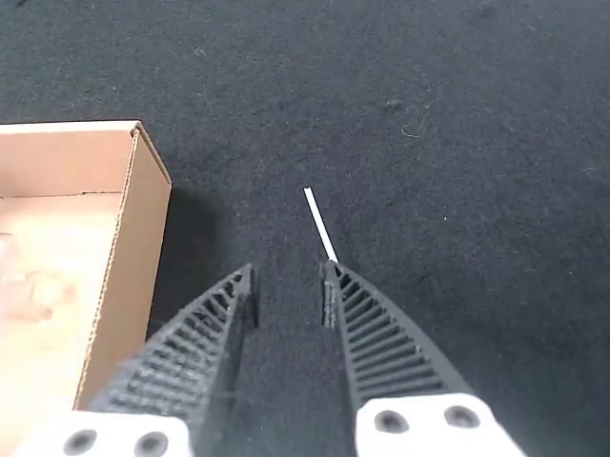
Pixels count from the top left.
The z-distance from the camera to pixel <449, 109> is 263 millimeters.
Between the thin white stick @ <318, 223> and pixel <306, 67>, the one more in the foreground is the thin white stick @ <318, 223>.
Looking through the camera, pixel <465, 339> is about 194 millimeters away.
